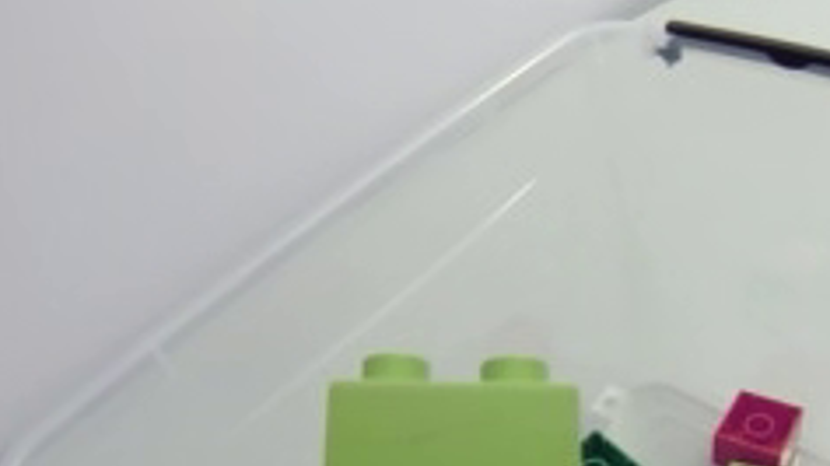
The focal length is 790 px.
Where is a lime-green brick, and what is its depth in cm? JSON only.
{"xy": [453, 450], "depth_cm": 9.3}
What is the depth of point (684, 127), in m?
0.294
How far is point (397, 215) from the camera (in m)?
0.263
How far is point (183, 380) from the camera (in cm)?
22.6
